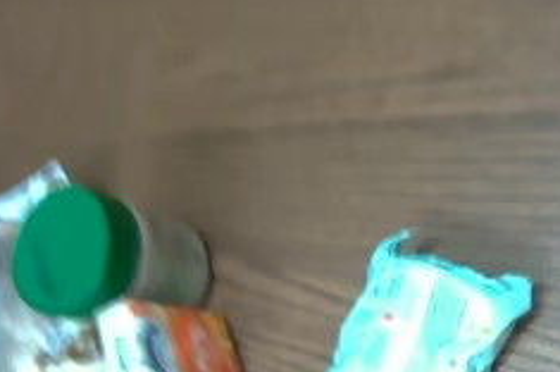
the green-lidded jar span: 0.10 metres
measured depth of the green-lidded jar: 0.36 metres
estimated width of the green-lidded jar: 0.05 metres
